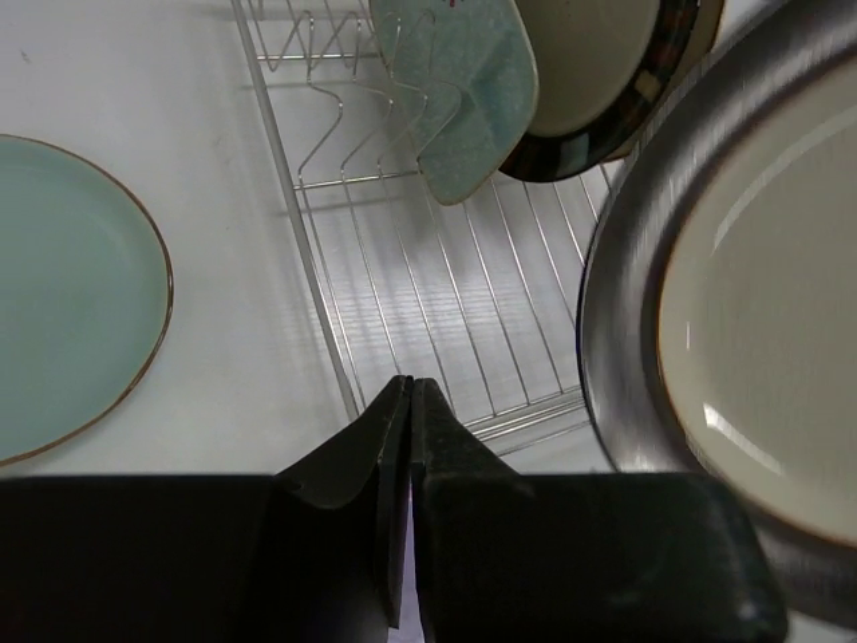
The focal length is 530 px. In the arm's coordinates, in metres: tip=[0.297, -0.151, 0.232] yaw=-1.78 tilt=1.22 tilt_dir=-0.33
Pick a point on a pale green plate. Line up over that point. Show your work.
Pale green plate: at (85, 260)
Where the gripper would land: (321, 449)
Offset right in the image ≈ -0.154 m
Offset up in the image ≈ 0.111 m
Image right, in the arm's axes = (cos(yaw), sin(yaw)) = (cos(-1.78), sin(-1.78)) = (-0.208, -0.978)
Image up, in the arm's axes = (-sin(yaw), cos(yaw)) = (0.978, -0.208)
Move = offset right * image right + offset up * image up = -0.154 * (-0.208, -0.978) + 0.111 * (0.978, -0.208) = (0.141, 0.128) m
New position = tip + move = (0.297, -0.151) + (0.141, 0.128) = (0.438, -0.023) m
Length of the move = sqrt(0.141^2 + 0.128^2) = 0.190 m
Lined up to begin with (within 0.02 m)? 0.190 >= 0.02, so no
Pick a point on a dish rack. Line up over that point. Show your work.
Dish rack: at (457, 295)
Where the gripper would land: (321, 449)
Offset right in the image ≈ 0.097 m
Offset up in the image ≈ 0.118 m
Image right, in the arm's axes = (cos(yaw), sin(yaw)) = (cos(-1.78), sin(-1.78)) = (-0.208, -0.978)
Image up, in the arm's axes = (-sin(yaw), cos(yaw)) = (0.978, -0.208)
Move = offset right * image right + offset up * image up = 0.097 * (-0.208, -0.978) + 0.118 * (0.978, -0.208) = (0.095, -0.119) m
New position = tip + move = (0.297, -0.151) + (0.095, -0.119) = (0.392, -0.270) m
Length of the move = sqrt(0.095^2 + (-0.119)^2) = 0.152 m
Lined up to begin with (within 0.02 m)? 0.152 >= 0.02, so no
